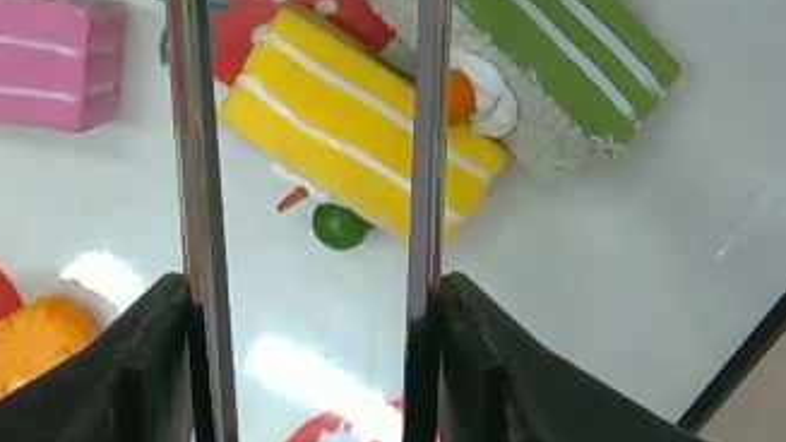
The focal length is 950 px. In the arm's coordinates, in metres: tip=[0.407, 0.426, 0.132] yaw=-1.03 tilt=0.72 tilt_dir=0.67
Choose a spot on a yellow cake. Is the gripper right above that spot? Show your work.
Yellow cake: at (318, 104)
Where the gripper would land: (355, 197)
Gap right in the picture ≈ -0.008 m
Gap up in the picture ≈ 0.022 m
Picture right, in the arm's axes = (cos(yaw), sin(yaw)) = (cos(-1.03), sin(-1.03)) = (0.515, -0.857)
Picture up, in the arm's axes = (-sin(yaw), cos(yaw)) = (0.857, 0.515)
Move = gap right × picture right + gap up × picture up = -0.008 × (0.515, -0.857) + 0.022 × (0.857, 0.515) = (0.015, 0.018) m
Target = tip + move = (0.407, 0.426) + (0.015, 0.018) = (0.422, 0.444) m
Distance to move = √(0.015² + 0.018²) = 0.023 m
Lined up (within 0.02 m)? 0.023 ≥ 0.02, so no
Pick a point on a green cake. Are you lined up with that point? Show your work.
Green cake: at (585, 70)
Where the gripper would land: (355, 197)
Gap right in the picture ≈ 0.052 m
Gap up in the picture ≈ 0.031 m
Picture right, in the arm's axes = (cos(yaw), sin(yaw)) = (cos(-1.03), sin(-1.03)) = (0.515, -0.857)
Picture up, in the arm's axes = (-sin(yaw), cos(yaw)) = (0.857, 0.515)
Move = gap right × picture right + gap up × picture up = 0.052 × (0.515, -0.857) + 0.031 × (0.857, 0.515) = (0.053, -0.029) m
Target = tip + move = (0.407, 0.426) + (0.053, -0.029) = (0.460, 0.397) m
Distance to move = √(0.053² + (-0.029)²) = 0.060 m
Lined up (within 0.02 m)? 0.060 ≥ 0.02, so no
